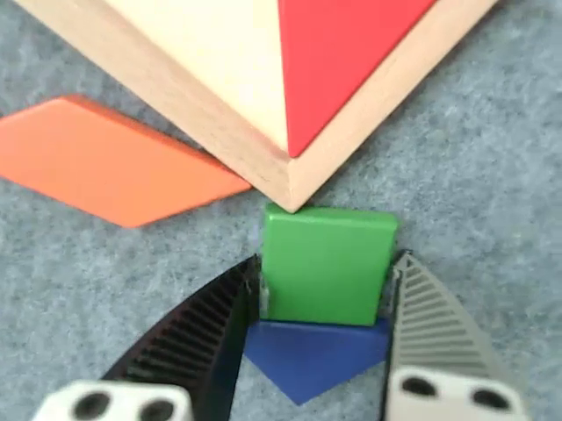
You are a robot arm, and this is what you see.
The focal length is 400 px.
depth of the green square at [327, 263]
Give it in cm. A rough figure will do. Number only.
11
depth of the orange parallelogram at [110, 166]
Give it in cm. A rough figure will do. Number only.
10
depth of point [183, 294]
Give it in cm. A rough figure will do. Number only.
12
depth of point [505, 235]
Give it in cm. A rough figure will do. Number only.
12
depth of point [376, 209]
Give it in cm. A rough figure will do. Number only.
11
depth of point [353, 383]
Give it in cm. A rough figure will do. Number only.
14
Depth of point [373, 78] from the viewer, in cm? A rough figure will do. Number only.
9
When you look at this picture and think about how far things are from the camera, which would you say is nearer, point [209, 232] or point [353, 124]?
point [353, 124]
